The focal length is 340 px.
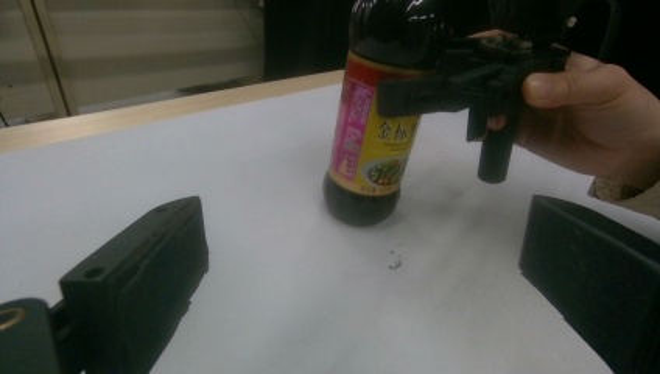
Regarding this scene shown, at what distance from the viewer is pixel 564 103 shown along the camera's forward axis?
205 millimetres

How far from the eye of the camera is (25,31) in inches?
42.56

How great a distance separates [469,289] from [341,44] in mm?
1159

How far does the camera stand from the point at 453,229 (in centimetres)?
29.6

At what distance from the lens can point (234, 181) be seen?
0.310 metres

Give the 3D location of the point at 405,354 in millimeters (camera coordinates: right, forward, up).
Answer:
(45, 194, -97)

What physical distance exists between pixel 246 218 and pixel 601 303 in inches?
9.27

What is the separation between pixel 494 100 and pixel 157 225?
0.626ft

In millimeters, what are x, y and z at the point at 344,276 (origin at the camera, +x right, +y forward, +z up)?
(11, 236, -63)

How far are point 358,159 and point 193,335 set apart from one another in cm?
15.2

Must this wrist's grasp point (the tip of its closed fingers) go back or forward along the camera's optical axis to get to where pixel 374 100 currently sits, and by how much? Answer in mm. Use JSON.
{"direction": "forward", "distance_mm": 106}

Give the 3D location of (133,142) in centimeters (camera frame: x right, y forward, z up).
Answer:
(-19.6, 33.7, 4.4)

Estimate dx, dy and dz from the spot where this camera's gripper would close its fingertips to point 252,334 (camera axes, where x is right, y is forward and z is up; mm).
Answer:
(-54, 79, -78)

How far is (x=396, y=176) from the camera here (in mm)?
258

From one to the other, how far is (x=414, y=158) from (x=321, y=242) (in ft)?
0.619

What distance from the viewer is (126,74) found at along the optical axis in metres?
1.338

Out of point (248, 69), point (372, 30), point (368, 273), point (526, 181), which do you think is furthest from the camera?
point (248, 69)

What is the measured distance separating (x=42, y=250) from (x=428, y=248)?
27.3 cm

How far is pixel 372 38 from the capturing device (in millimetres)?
201

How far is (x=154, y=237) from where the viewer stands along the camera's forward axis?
0.067 meters

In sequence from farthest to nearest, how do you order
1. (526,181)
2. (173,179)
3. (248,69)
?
(248,69) > (526,181) > (173,179)

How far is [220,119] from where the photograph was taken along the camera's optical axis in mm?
407

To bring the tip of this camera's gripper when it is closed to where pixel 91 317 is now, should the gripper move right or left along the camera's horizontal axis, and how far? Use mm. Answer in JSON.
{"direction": "left", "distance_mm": 49}

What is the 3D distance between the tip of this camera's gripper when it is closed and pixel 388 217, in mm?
191

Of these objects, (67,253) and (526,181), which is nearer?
(67,253)

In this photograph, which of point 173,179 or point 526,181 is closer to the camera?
point 173,179

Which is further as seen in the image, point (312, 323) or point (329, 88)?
point (329, 88)
